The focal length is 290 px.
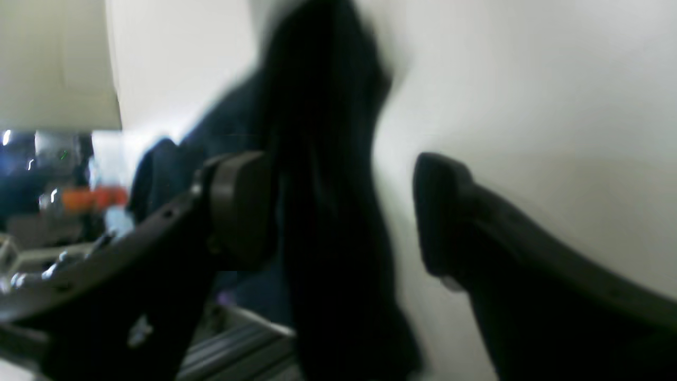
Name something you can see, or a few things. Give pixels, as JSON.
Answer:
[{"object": "T-shirt", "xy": [328, 133]}]

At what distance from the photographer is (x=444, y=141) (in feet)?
0.439
